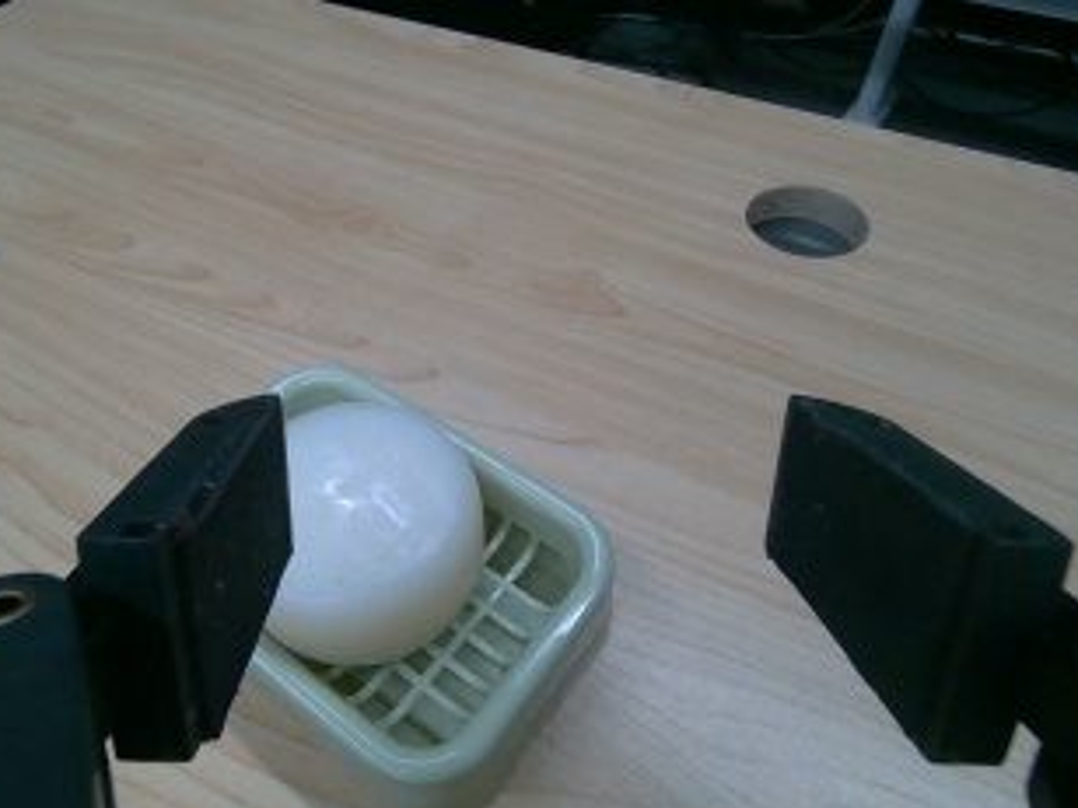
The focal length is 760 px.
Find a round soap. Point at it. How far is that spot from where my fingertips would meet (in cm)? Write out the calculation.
Where the fingertips would meet: pixel (527, 477), depth ≈ 11.2 cm
Round soap: pixel (383, 487), depth ≈ 18.3 cm
Forward = object depth - fingertip depth = 18.3 - 11.2 = 7.1 cm
Right of the fingertips ≈ -2.9 cm
Down from the fingertips ≈ 0.8 cm
Straight-line distance = √(forward² + right² + down²) = √(7.1² + (-2.9)² + 0.8²) = 7.7 cm
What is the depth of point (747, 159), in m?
0.35
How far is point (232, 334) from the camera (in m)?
0.30
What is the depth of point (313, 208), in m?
0.35
